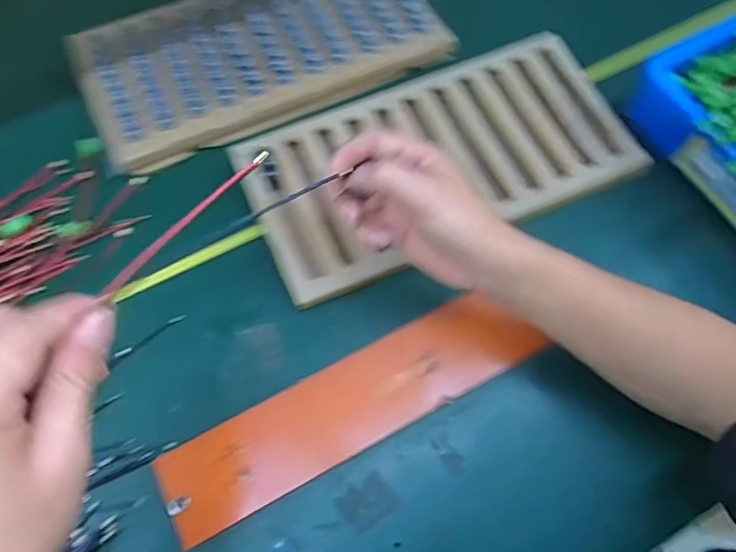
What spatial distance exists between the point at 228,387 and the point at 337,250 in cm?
15.0

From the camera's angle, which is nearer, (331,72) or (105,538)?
(105,538)

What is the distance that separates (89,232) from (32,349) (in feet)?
1.04

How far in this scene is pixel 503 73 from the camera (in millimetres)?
558

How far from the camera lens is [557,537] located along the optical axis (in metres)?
0.41

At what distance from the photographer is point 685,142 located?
0.51 metres

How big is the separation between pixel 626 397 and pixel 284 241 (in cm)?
30.9

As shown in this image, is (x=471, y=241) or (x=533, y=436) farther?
(x=533, y=436)

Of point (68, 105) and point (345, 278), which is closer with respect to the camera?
point (345, 278)

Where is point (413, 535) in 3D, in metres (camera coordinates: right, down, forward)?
(0.035, 0.200, 0.415)

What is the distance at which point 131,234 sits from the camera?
0.51 m

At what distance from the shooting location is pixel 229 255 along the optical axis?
488 millimetres

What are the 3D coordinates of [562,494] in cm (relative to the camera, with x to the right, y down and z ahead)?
(15.1, 16.9, 41.8)

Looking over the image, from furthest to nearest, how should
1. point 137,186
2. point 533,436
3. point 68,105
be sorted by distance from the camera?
1. point 68,105
2. point 137,186
3. point 533,436

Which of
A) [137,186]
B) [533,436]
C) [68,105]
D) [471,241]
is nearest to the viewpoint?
[471,241]

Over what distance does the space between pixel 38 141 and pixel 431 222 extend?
17.27 inches

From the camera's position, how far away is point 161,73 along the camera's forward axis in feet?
1.78

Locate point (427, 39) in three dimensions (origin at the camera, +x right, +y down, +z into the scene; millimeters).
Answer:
(62, -246, 559)

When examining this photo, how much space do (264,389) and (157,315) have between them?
4.60 inches

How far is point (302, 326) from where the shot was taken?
467 millimetres

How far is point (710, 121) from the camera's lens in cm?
46.6

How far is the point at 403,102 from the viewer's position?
1.766 ft

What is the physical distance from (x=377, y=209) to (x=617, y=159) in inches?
10.25
